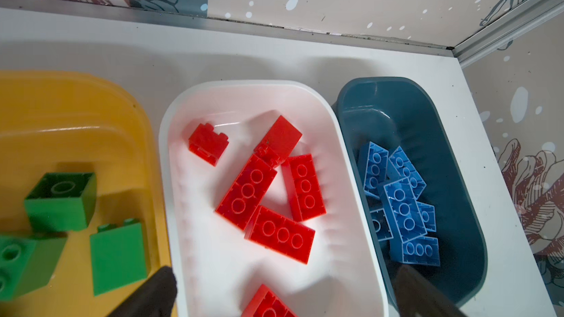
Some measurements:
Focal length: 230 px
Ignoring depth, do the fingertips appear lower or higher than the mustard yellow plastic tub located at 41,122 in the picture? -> In the picture, the fingertips appear lower than the mustard yellow plastic tub located at 41,122.
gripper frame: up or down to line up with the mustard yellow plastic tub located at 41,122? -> In the gripper's frame, the vertical direction toward the mustard yellow plastic tub located at 41,122 is up.
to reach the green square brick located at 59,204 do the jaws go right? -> No.
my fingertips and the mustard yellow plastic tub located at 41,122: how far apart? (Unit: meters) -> About 0.225 meters from the mustard yellow plastic tub located at 41,122.
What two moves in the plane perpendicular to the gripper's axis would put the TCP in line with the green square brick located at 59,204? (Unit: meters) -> To line the gripper up with the green square brick located at 59,204 in its own frame, it should move 0.157 meters left and 0.020 meters down.
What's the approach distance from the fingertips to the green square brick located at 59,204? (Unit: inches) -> 2.7 inches forward.
